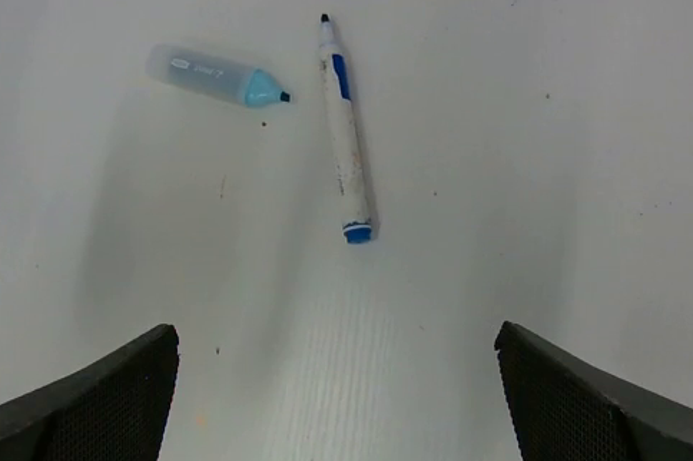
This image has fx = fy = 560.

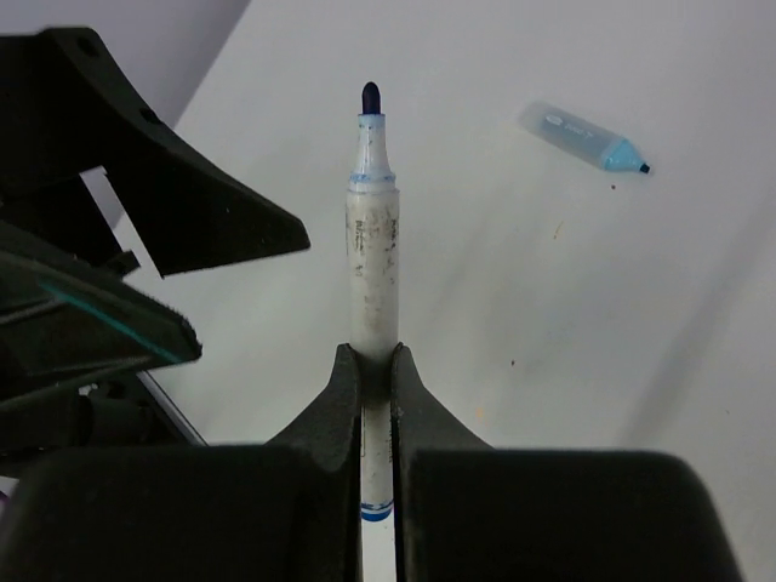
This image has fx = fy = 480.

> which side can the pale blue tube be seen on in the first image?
Left.
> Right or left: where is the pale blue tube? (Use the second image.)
Right.
